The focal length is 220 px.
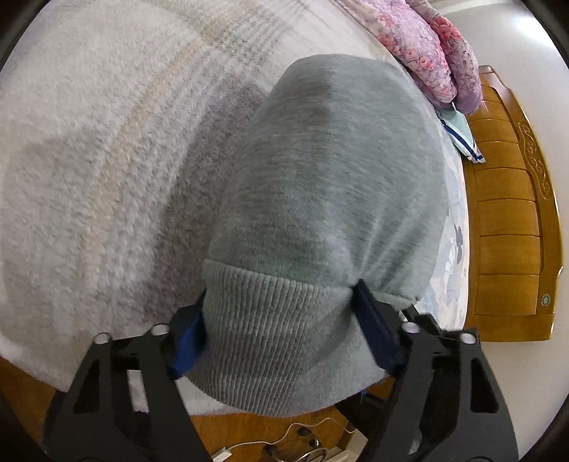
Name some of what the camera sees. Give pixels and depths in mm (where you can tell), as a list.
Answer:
- pink floral quilt [426,39]
- wooden headboard [508,220]
- grey sweatshirt [330,170]: 82 mm
- fluffy pale blanket [89,160]

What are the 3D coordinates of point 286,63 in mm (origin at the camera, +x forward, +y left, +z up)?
(167, 1, 157)

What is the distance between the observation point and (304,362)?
80mm

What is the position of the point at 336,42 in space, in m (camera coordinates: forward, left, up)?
(0.240, -0.076, 0.284)

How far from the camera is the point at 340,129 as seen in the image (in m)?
0.085

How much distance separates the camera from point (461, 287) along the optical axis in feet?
1.937

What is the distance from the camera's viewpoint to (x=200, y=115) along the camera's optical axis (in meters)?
0.117

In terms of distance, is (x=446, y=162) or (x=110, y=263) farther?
(x=446, y=162)

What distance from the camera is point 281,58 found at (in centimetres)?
16.4

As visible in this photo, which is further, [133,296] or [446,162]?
[446,162]

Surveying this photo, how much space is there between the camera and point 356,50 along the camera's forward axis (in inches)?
10.99

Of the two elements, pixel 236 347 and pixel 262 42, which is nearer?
pixel 236 347

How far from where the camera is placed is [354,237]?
0.083 meters

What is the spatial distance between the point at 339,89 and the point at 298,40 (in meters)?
0.178

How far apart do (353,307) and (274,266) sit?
0.043m

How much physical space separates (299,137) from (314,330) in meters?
0.079

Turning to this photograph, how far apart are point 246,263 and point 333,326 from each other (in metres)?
0.047

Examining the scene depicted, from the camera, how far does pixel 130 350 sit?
5.5 cm
